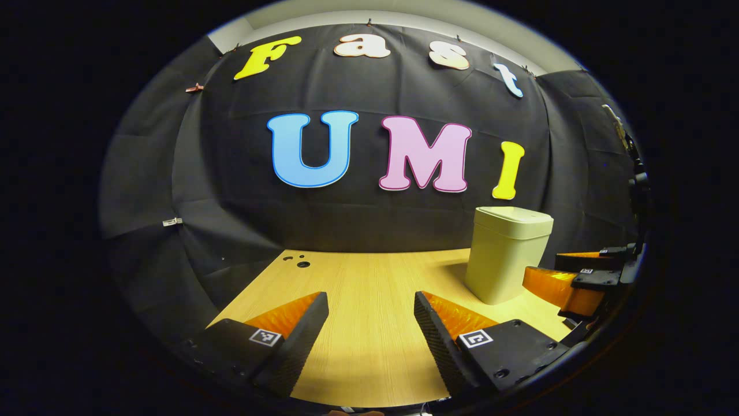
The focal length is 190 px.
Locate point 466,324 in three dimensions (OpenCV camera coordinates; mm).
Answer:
(62, 80, 87)

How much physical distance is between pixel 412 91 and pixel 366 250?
76.4 centimetres

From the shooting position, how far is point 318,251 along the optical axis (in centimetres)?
77.8

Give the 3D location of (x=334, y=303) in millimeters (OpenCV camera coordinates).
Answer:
(-98, 283, 456)

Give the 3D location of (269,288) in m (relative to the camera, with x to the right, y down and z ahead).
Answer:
(-0.323, 0.269, 0.489)

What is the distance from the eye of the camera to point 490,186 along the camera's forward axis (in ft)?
2.158

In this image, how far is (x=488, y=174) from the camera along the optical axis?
63.9 cm

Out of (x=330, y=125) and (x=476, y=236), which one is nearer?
(x=476, y=236)

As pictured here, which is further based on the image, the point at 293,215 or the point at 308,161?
the point at 293,215

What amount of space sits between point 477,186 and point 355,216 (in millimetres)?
521

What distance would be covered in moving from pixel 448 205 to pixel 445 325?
2.211 ft

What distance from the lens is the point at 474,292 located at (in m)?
0.460

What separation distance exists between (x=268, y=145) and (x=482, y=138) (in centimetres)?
83.7

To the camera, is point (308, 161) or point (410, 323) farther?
point (308, 161)

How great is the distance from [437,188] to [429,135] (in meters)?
0.228

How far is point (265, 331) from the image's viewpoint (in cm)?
7.1

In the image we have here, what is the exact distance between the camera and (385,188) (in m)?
0.670

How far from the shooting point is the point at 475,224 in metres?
0.479

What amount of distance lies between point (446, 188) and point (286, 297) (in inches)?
27.62

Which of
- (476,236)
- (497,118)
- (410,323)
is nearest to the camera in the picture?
(410,323)

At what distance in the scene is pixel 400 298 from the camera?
0.482 meters

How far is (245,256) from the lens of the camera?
691 mm

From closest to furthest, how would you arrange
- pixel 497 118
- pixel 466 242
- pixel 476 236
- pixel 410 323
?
pixel 410 323
pixel 476 236
pixel 497 118
pixel 466 242
